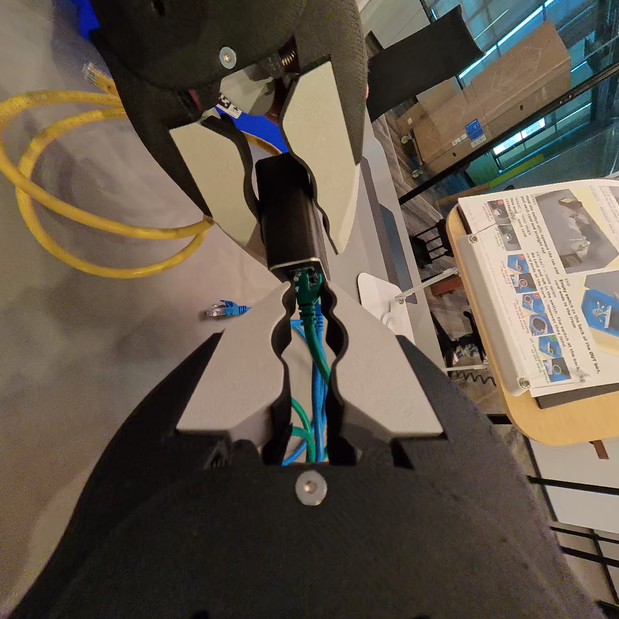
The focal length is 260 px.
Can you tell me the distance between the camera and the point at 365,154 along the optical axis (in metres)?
0.673

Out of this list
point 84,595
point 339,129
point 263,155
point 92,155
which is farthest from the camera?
point 263,155

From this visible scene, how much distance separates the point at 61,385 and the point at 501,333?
0.422 metres

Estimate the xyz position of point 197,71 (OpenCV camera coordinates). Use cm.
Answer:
(-4.2, -8.9, 9.7)

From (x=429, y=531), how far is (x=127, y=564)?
0.049 metres

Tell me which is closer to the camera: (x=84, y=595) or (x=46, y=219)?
(x=84, y=595)

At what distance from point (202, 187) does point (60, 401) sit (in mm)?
161

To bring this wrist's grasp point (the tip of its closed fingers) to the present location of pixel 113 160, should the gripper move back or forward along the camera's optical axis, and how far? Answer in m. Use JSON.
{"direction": "forward", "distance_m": 0.077}

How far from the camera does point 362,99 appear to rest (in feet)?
0.354

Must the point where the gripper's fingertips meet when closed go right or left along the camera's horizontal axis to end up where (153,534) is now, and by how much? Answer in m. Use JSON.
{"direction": "left", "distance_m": 0.027}

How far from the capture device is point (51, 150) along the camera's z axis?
0.199 meters

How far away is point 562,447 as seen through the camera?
3315mm

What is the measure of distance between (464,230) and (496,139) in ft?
5.340

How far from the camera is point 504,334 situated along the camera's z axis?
31.5cm

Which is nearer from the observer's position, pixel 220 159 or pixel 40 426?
pixel 220 159

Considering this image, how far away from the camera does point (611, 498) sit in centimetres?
297.1

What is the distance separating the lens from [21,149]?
7.35 inches

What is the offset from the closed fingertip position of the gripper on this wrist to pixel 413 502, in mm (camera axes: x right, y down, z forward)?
(19, 50, -105)

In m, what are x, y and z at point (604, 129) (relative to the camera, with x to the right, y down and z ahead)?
(4.092, -2.503, 3.604)

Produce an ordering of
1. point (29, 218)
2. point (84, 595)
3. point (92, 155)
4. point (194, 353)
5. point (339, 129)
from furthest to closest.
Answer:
1. point (92, 155)
2. point (29, 218)
3. point (339, 129)
4. point (194, 353)
5. point (84, 595)

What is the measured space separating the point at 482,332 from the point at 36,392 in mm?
433

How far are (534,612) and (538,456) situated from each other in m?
5.020

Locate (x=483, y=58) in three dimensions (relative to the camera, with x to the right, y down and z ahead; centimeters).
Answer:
(301.1, -434.7, 450.4)

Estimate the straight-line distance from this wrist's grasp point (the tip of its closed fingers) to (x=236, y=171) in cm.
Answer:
6.8

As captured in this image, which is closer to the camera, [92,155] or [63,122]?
[63,122]

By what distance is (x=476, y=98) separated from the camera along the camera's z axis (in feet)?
9.885

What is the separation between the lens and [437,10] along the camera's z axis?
4.107 meters
